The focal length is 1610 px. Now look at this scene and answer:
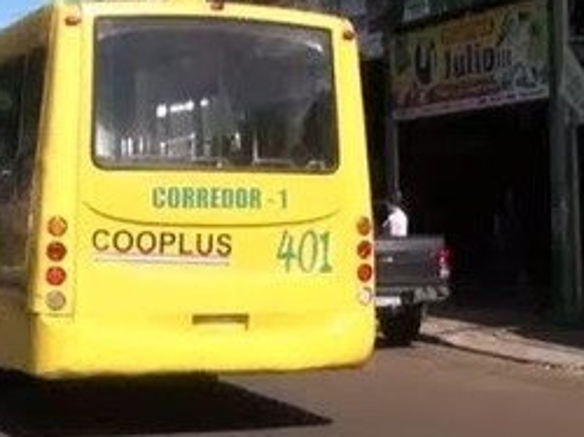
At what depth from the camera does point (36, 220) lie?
36.8ft

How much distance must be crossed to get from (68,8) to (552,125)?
34.6ft

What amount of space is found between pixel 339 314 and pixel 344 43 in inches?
80.4

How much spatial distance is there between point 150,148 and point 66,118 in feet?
2.12

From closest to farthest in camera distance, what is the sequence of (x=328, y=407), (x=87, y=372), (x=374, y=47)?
(x=87, y=372)
(x=328, y=407)
(x=374, y=47)

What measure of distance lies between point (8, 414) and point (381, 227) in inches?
463

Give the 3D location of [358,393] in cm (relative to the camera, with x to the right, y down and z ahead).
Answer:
(59, 156, 1440)

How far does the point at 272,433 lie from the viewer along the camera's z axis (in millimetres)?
11682

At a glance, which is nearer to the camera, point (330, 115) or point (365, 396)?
point (330, 115)

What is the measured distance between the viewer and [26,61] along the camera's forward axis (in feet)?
39.8

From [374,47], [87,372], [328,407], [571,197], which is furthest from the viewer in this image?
[374,47]

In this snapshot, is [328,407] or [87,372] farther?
[328,407]

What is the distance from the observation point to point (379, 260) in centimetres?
1914

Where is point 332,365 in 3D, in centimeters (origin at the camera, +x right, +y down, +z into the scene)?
(30, 108, 1180)

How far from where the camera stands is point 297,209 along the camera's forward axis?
11.7m

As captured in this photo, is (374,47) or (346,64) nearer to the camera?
(346,64)

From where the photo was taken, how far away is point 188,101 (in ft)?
37.9

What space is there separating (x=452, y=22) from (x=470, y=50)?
717 millimetres

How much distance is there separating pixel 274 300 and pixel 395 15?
14.1 m

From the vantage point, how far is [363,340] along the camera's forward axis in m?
11.9

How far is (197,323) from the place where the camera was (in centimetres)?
1137

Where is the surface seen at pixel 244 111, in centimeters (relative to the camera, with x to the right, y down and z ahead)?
(-35, -78, 1172)

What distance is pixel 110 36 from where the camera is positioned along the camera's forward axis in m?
11.4
